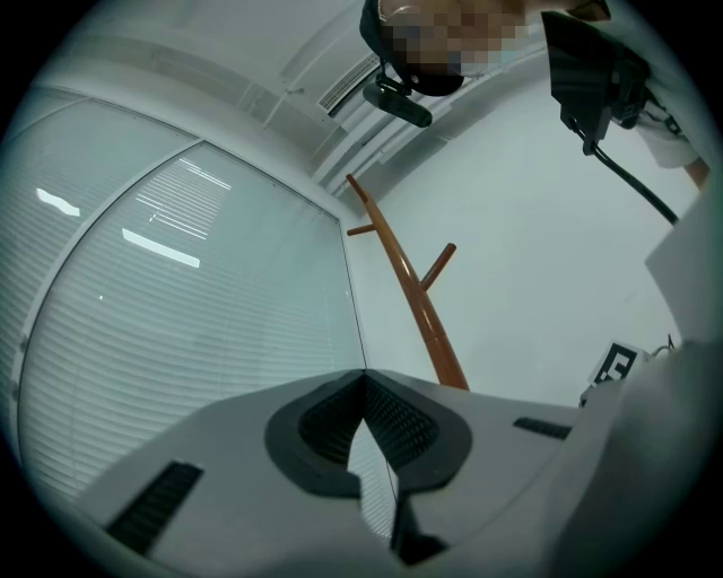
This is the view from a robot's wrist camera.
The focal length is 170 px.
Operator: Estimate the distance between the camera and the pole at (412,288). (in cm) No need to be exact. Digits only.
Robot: 26
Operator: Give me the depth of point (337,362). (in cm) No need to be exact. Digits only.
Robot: 62
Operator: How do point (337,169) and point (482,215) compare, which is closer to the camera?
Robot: point (482,215)
